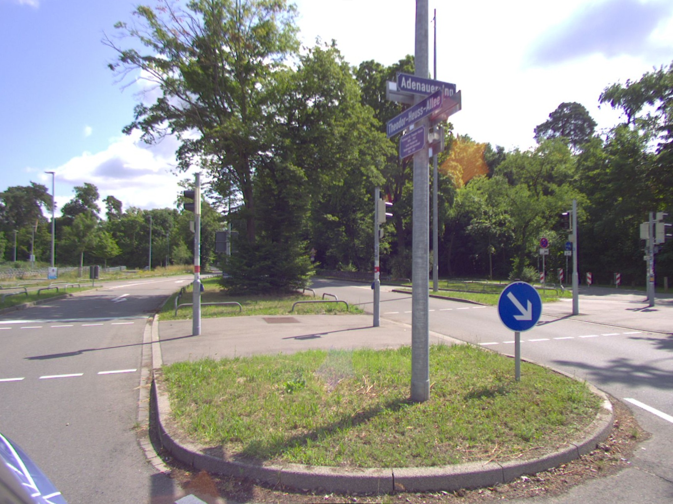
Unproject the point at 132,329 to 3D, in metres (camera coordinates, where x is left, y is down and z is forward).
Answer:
(5.21, 1.92, 10.91)

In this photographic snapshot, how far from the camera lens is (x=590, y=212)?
113ft

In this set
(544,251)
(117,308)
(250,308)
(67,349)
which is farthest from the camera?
(544,251)

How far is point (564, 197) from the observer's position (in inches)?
1211

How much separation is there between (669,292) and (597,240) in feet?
28.1

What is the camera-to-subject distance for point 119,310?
15.9 m

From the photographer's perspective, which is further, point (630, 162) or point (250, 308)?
point (630, 162)

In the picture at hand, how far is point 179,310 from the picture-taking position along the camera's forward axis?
47.3ft

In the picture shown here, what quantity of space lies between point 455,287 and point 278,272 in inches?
660

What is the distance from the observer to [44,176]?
34047 millimetres

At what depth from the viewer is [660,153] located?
34250 millimetres

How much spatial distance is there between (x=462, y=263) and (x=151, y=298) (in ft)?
149

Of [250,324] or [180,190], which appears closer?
[250,324]

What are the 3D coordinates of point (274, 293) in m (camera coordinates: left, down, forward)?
(2.71, 1.75, 18.45)

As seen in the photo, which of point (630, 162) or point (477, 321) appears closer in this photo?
point (477, 321)

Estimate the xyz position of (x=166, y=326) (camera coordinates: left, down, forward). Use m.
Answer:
(4.50, 1.93, 11.30)

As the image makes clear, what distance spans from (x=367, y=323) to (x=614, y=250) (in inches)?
1136

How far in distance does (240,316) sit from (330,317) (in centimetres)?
277

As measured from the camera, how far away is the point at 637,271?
31080 millimetres

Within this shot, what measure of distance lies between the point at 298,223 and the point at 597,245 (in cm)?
2688

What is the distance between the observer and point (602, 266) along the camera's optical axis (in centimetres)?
3431

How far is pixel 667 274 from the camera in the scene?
28.3 metres

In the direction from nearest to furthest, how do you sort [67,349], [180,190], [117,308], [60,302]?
1. [67,349]
2. [117,308]
3. [60,302]
4. [180,190]
